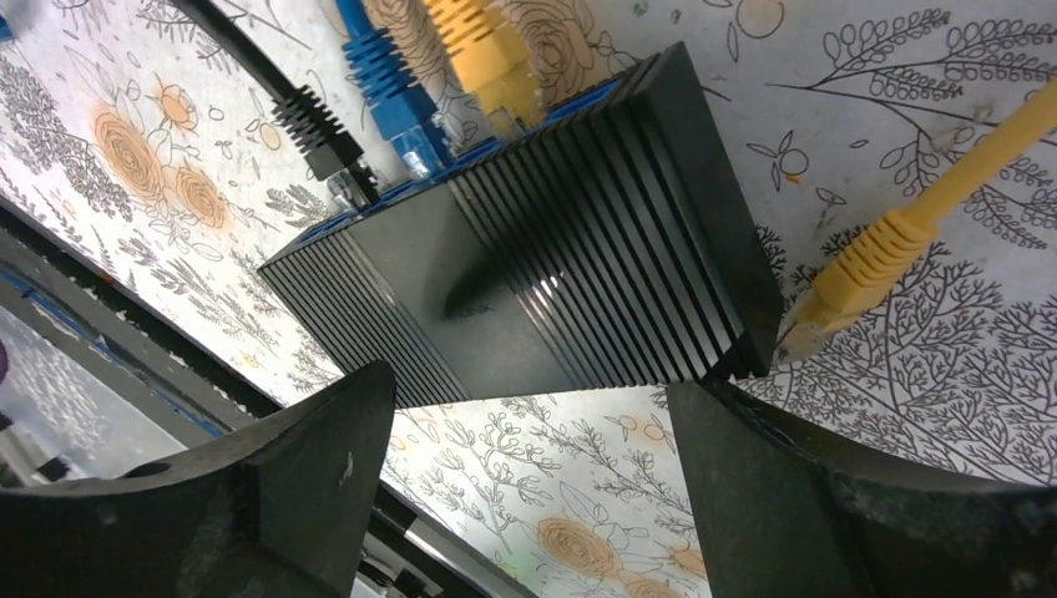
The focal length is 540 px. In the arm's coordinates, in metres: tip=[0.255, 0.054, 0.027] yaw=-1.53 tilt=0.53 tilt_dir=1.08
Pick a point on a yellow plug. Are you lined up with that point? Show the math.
Yellow plug: at (490, 52)
Going straight down, the gripper lands at: (530, 371)
Error right in the image: about -0.007 m
Error up in the image: about 0.081 m
Image right, in the arm's axes = (cos(yaw), sin(yaw)) = (cos(-1.53), sin(-1.53)) = (0.041, -0.999)
Image up, in the arm's axes = (-sin(yaw), cos(yaw)) = (0.999, 0.041)
Move = error right * image right + error up * image up = -0.007 * (0.041, -0.999) + 0.081 * (0.999, 0.041) = (0.081, 0.010) m
Goal = tip + move = (0.255, 0.054) + (0.081, 0.010) = (0.336, 0.064) m
Distance to move = sqrt(0.081^2 + 0.010^2) = 0.082 m
Lined up (within 0.02 m)? 0.082 >= 0.02, so no
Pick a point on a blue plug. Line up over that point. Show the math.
Blue plug: at (401, 105)
Going straight down, the gripper lands at: (530, 371)
Error right in the image: about -0.032 m
Error up in the image: about 0.067 m
Image right, in the arm's axes = (cos(yaw), sin(yaw)) = (cos(-1.53), sin(-1.53)) = (0.041, -0.999)
Image up, in the arm's axes = (-sin(yaw), cos(yaw)) = (0.999, 0.041)
Move = error right * image right + error up * image up = -0.032 * (0.041, -0.999) + 0.067 * (0.999, 0.041) = (0.066, 0.035) m
Goal = tip + move = (0.255, 0.054) + (0.066, 0.035) = (0.321, 0.089) m
Distance to move = sqrt(0.066^2 + 0.035^2) = 0.075 m
Lined up to begin with (within 0.02 m)? 0.075 >= 0.02, so no
